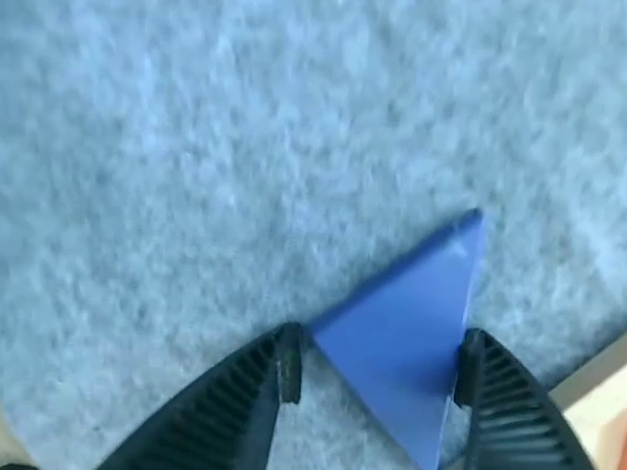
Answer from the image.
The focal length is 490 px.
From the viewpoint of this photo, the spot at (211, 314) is 4.5 inches away.
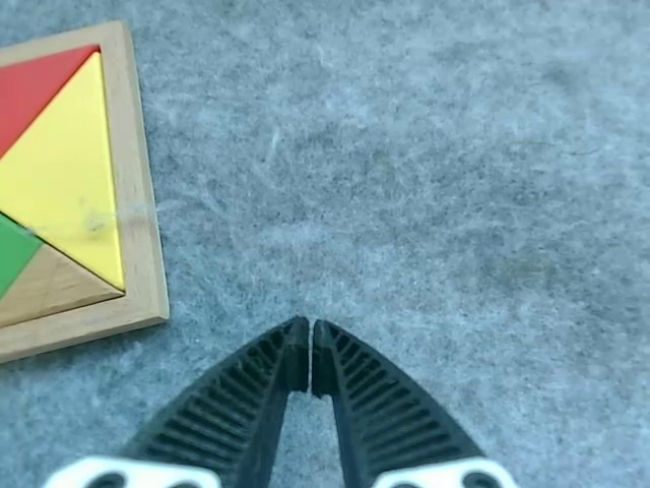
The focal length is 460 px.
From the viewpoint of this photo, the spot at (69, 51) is 6.9 inches away.
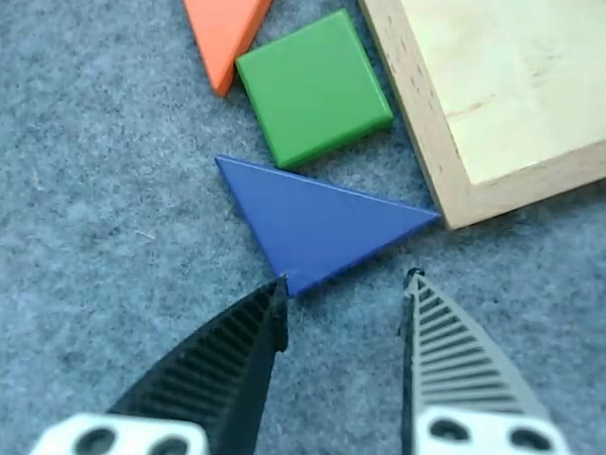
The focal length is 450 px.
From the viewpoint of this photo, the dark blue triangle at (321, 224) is 4.9 inches away.
